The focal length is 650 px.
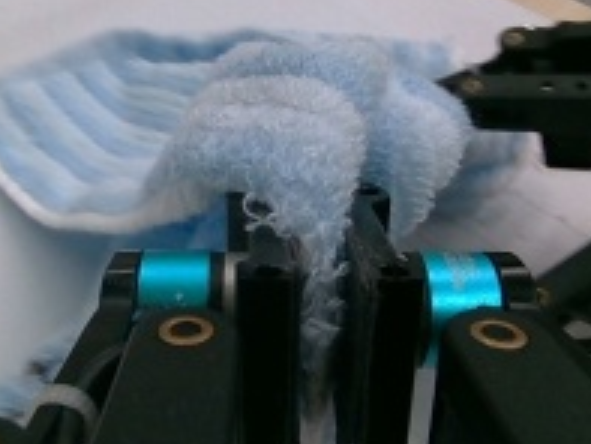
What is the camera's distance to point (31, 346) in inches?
7.68

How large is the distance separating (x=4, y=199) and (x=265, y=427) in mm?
183

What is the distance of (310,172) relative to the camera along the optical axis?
9.5cm

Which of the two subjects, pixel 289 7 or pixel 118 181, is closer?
pixel 118 181

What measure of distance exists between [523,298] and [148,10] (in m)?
0.30

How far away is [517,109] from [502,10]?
262mm

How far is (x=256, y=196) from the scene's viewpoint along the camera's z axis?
9.5 centimetres

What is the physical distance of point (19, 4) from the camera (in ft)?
1.03

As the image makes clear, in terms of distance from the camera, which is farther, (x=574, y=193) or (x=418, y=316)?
(x=574, y=193)

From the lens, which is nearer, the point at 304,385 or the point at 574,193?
the point at 304,385

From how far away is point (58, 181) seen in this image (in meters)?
0.23

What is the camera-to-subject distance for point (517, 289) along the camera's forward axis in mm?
84

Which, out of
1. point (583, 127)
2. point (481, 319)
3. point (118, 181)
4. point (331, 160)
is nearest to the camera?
point (481, 319)

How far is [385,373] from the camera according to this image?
3.28 inches

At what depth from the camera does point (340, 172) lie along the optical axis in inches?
3.83

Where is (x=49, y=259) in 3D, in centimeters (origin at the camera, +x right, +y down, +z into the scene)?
(-8.5, 1.3, 21.8)

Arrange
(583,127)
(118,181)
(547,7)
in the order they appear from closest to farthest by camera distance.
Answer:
(583,127)
(118,181)
(547,7)

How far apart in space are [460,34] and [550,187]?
0.13 m

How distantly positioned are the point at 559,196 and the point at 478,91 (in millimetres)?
125

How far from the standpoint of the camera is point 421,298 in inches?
3.19

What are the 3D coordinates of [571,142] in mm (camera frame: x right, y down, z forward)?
(89, -26, 219)

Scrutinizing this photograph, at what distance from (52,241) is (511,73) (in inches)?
6.55

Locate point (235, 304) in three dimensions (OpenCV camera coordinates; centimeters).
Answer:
(-0.8, 1.0, 8.0)
